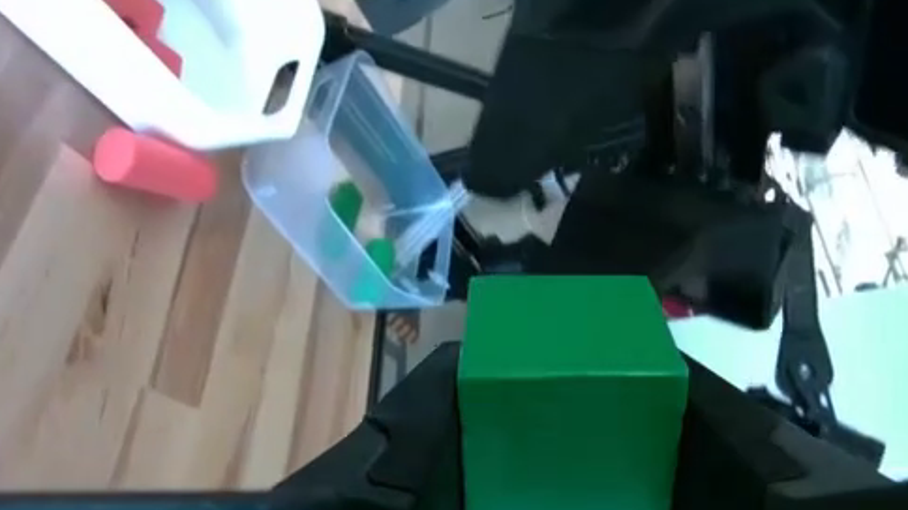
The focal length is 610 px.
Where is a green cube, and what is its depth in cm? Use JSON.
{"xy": [575, 374], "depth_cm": 8.3}
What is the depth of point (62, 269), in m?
0.300
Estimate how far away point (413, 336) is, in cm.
64.5
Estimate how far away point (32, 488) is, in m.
0.269
